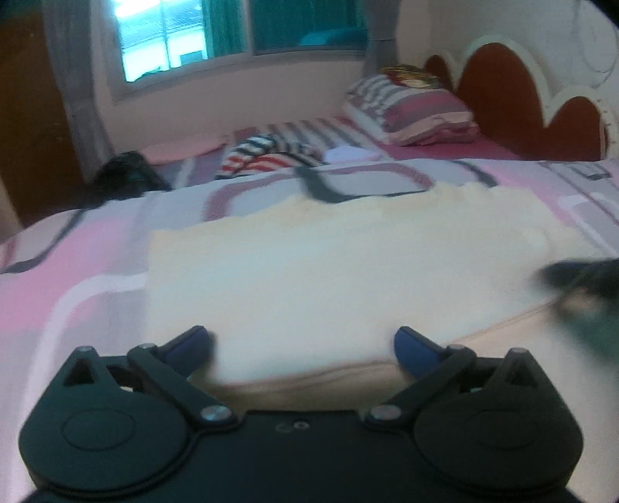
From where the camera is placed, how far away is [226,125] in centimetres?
155.3

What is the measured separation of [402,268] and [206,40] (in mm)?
1852

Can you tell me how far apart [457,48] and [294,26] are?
3.258ft

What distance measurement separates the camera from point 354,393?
0.128m

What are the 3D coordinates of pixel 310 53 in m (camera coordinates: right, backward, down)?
(0.041, -1.421, -1.272)

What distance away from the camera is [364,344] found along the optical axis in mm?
152

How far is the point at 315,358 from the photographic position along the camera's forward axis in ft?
0.483

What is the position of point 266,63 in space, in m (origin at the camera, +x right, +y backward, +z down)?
(-0.221, -1.402, -1.182)

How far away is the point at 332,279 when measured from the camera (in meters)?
0.193

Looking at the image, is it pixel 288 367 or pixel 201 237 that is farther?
pixel 201 237

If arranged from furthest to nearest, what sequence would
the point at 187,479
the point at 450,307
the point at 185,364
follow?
1. the point at 450,307
2. the point at 185,364
3. the point at 187,479

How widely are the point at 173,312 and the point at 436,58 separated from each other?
201.5 centimetres

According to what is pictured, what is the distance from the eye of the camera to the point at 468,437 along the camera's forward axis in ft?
0.152

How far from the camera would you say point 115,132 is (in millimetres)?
1345

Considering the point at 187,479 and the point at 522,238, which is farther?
the point at 522,238

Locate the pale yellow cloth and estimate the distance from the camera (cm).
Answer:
(310, 271), 20.0 cm

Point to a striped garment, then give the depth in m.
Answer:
(267, 155), 0.728 m

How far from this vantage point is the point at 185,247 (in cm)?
23.0

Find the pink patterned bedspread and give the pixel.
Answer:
(70,267)

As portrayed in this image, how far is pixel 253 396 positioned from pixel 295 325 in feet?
0.166
